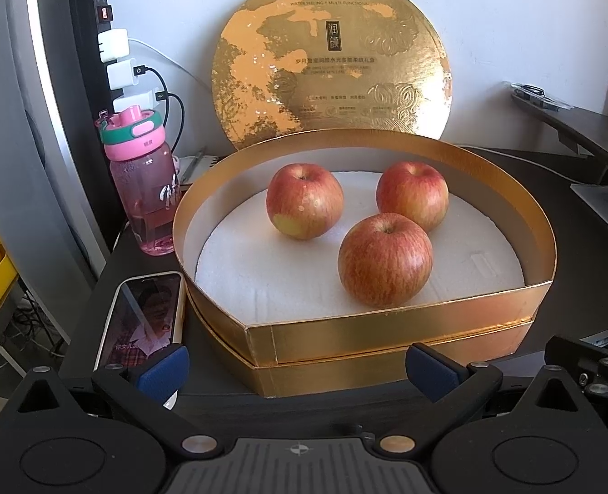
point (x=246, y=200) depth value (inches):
16.9
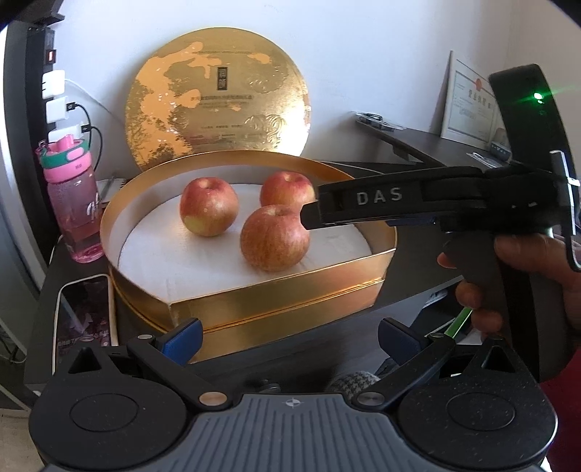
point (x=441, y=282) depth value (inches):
14.6
